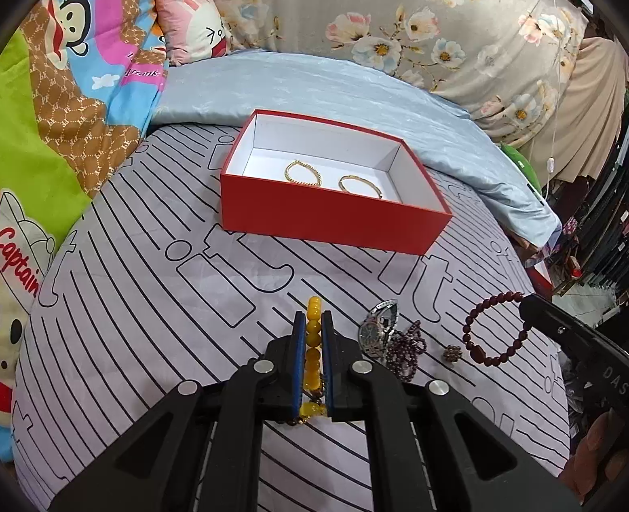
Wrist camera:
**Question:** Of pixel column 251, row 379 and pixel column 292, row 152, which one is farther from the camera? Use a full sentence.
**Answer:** Seen from the camera, of pixel column 292, row 152 and pixel column 251, row 379 the further one is pixel column 292, row 152.

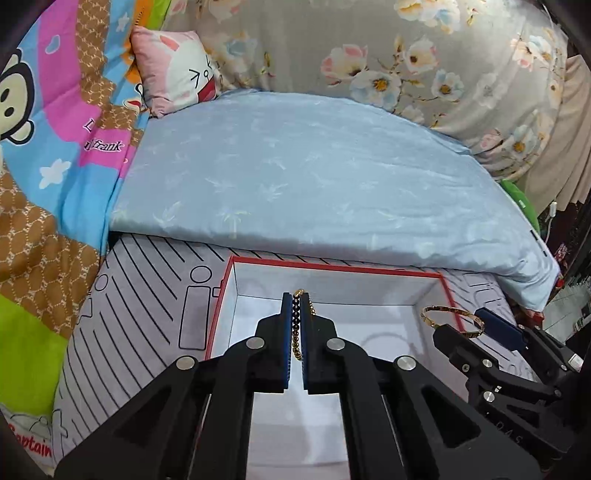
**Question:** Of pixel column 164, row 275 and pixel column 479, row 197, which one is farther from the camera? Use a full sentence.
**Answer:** Seen from the camera, of pixel column 479, row 197 and pixel column 164, row 275 the further one is pixel column 479, row 197.

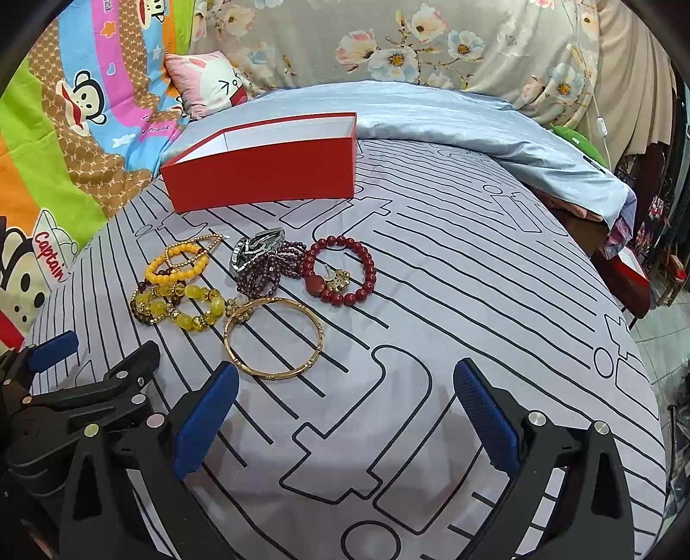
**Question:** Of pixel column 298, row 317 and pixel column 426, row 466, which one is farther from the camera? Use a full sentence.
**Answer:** Seen from the camera, of pixel column 426, row 466 and pixel column 298, row 317 the further one is pixel column 298, row 317.

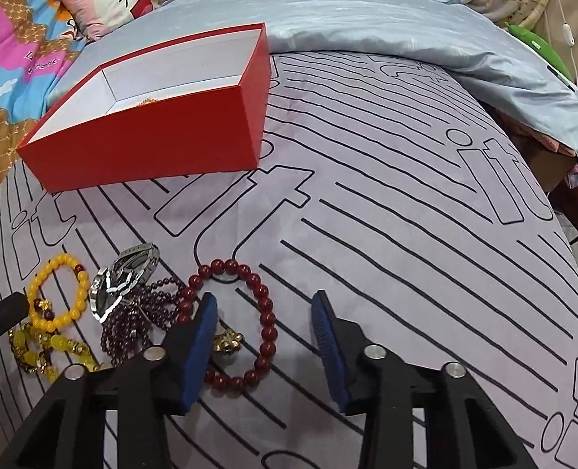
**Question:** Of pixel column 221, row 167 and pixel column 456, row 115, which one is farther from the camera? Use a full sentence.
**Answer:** Seen from the camera, of pixel column 456, row 115 and pixel column 221, row 167 the further one is pixel column 456, row 115.

